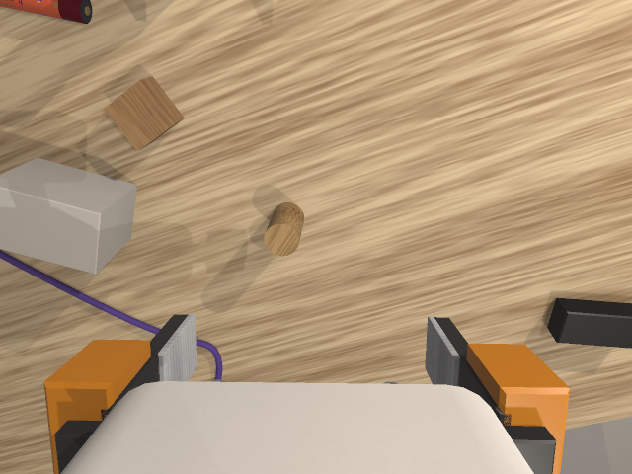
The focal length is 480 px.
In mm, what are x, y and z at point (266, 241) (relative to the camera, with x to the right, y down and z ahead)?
(-40, 4, 377)

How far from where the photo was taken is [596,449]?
1451mm

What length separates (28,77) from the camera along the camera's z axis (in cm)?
38.2

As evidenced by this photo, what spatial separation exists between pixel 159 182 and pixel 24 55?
139mm

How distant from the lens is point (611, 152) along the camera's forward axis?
377mm

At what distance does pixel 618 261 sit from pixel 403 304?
0.623ft

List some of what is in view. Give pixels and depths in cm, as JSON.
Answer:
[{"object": "battery", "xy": [54, 8], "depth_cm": 34.2}, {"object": "cylinder", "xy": [284, 229], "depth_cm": 37.2}, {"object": "block", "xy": [143, 113], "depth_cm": 36.4}, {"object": "box", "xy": [64, 214], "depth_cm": 35.5}]

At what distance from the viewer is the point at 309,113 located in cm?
38.0

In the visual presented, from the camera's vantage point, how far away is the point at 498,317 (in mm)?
448

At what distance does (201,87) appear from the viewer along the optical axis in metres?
0.38

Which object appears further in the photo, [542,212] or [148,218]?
[148,218]

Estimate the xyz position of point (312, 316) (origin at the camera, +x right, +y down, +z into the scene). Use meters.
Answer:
(-0.003, 0.077, 0.461)

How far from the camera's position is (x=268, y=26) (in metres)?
0.35

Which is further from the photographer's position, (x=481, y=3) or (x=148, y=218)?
(x=148, y=218)

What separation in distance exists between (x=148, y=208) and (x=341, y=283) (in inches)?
7.35

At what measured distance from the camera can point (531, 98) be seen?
0.36m

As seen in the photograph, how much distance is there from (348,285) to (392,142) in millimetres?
139

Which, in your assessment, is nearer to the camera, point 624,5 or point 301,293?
point 624,5
